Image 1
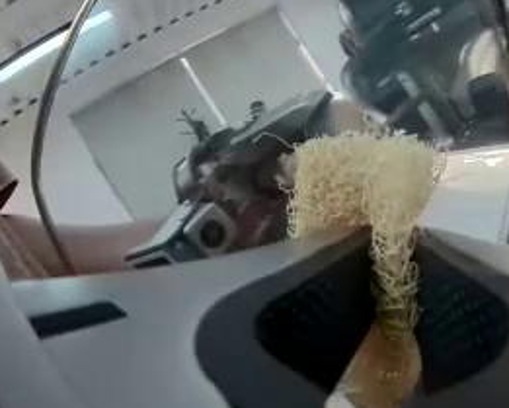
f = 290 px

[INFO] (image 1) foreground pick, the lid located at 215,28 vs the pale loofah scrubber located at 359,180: The pale loofah scrubber.
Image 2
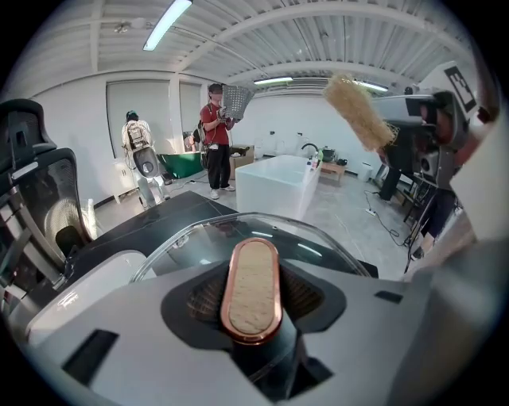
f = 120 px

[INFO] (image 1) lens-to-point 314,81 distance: 471.6 cm.
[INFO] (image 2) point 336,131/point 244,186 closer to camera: Point 244,186.
